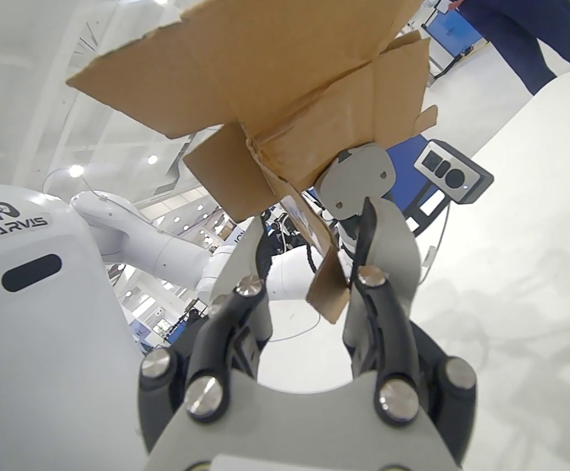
Looking through the camera, the point at <526, 303> is about 30 centimetres away.
The depth at the point at <200, 209> is 657 centimetres.
The distance from the camera to the point at <325, 103> is 14 centimetres.
The distance between the lens and the point at <204, 279> is 50 centimetres.
The point at <157, 201> is at a depth of 617 centimetres.
Along the camera's viewing axis, the point at <172, 405> is 7 centimetres out.
The depth at the point at <319, 188> is 19 centimetres.
The distance separating the point at <204, 279> and the point at <319, 188> is roughly 38 centimetres.
